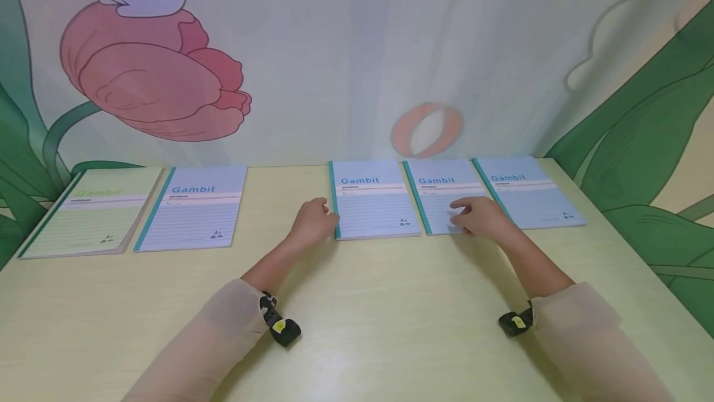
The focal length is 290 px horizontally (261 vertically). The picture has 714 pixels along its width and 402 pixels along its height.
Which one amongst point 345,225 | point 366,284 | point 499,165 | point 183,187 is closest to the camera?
point 366,284

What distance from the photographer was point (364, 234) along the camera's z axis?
18.93 inches

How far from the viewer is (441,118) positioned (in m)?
0.549

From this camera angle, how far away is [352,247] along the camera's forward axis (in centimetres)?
47.1

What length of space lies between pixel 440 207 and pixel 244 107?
393mm

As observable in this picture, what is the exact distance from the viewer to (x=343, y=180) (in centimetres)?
56.3

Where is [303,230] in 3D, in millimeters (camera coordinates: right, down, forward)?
(-69, 42, 373)

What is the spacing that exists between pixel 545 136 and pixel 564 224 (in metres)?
0.220

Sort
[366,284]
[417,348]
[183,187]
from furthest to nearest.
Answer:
[183,187]
[366,284]
[417,348]

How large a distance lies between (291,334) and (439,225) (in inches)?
11.92

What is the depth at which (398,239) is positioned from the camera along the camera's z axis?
1.597 feet

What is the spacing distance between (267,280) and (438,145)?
45.2 centimetres

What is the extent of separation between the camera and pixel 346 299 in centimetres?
40.9

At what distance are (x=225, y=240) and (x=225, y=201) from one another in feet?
0.296

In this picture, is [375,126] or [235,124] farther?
[375,126]

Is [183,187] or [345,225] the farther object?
[183,187]

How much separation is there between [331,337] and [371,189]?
0.951ft

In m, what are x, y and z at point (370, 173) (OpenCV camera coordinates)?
(0.027, -0.064, 0.585)

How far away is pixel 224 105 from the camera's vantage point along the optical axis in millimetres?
471

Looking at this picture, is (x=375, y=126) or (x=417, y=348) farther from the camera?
(x=375, y=126)

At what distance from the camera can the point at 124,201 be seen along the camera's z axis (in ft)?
1.663

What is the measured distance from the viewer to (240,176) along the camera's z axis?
571 millimetres

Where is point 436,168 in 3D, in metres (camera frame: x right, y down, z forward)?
(0.170, -0.077, 0.614)
